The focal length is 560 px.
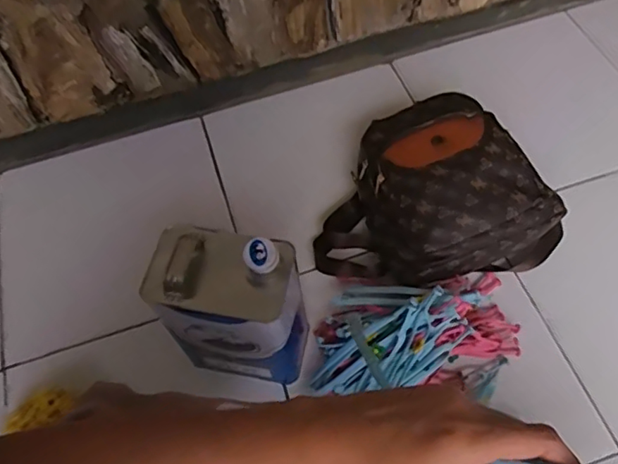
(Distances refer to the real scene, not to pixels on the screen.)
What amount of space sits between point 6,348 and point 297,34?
71.7cm

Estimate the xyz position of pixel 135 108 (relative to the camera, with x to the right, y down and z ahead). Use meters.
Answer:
(-0.314, -0.224, 1.007)

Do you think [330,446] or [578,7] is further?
[578,7]

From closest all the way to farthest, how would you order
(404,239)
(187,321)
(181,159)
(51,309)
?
(187,321) < (404,239) < (51,309) < (181,159)

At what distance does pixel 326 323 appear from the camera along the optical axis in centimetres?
81.7

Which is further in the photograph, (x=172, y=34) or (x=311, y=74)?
(x=311, y=74)

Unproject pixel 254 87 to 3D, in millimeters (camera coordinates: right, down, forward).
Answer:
(-104, -273, 1051)

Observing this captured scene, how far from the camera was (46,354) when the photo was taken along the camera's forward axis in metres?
0.84

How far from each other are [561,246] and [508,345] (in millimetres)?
230

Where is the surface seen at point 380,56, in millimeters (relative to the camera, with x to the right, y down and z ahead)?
(138, -340, 1079)

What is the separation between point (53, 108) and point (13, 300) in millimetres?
330

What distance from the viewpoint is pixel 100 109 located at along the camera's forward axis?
0.99 metres

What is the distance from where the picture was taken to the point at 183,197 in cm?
96.9

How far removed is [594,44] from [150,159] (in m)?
0.92

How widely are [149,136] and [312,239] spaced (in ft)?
1.25

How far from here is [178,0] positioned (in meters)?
0.89

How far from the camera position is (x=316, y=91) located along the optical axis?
42.52 inches

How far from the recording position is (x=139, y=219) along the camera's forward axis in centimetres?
96.4

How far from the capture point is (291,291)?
713mm

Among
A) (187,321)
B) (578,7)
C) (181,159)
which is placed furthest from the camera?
(578,7)

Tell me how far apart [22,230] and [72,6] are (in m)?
0.39

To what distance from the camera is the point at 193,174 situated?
3.218ft

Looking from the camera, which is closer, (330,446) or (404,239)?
(330,446)
